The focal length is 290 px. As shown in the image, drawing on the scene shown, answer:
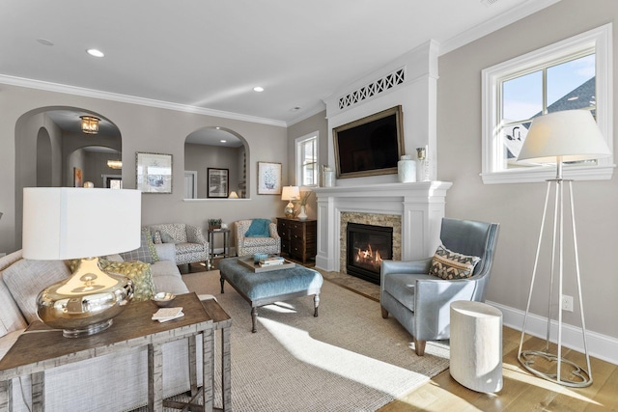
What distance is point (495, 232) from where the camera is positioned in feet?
7.66

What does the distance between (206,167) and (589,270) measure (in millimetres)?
8414

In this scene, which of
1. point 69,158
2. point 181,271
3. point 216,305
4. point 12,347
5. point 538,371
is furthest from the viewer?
point 69,158

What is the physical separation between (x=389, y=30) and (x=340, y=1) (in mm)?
691

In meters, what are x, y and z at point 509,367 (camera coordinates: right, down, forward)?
(1.40, 1.13, 2.02)

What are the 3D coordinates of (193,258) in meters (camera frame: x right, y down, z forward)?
(-1.82, 0.82, 4.56)

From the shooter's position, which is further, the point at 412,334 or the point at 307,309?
the point at 307,309

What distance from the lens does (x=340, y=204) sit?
4.60 meters

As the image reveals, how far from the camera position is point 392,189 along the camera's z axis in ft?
11.5

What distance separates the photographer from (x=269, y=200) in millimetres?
6176

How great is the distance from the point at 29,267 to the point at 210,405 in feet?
3.90

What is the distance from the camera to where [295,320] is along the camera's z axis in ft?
9.10

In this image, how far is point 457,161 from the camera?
10.1 ft

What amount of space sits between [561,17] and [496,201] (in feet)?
5.06

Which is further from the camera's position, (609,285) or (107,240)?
(609,285)

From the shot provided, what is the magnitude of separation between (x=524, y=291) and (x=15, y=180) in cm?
634

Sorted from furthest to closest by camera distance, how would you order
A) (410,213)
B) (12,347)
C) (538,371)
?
(410,213) > (538,371) > (12,347)

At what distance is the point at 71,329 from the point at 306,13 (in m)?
2.85

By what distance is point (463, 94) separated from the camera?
301cm

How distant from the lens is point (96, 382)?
4.66 feet

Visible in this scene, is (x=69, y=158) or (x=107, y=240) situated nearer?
(x=107, y=240)

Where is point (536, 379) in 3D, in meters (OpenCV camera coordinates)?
(1.47, 1.13, 1.87)

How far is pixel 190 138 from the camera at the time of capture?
7.78 m
